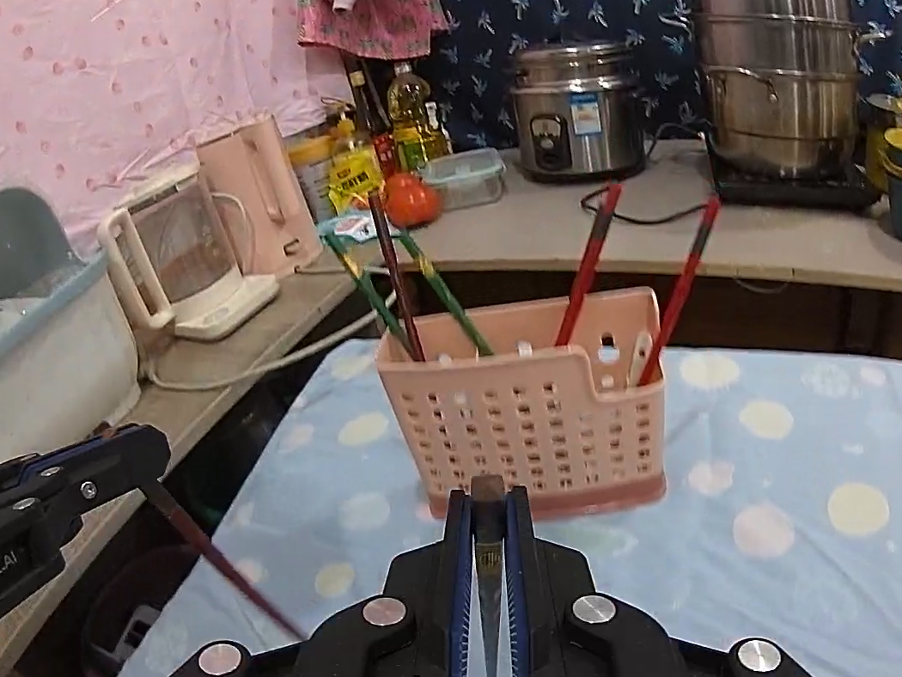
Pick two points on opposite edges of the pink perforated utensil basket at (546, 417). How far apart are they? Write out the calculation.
Actual span ≈ 17.7 cm
Opposite edges: (400, 427), (663, 394)
Span in pixels = √((663 − 400)² + (427 − 394)²) = 265 px
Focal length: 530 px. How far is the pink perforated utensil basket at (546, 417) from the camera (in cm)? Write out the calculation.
Depth = focal length × actual span ÷ span in pixels = 530 × 17.7 ÷ 265 = 35.4 cm
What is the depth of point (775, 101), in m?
0.612
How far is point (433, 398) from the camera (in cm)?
34.3
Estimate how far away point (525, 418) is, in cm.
33.9
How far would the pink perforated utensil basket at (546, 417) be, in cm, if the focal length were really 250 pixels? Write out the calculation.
Depth = focal length × actual span ÷ span in pixels = 250 × 17.7 ÷ 265 = 16.7 cm
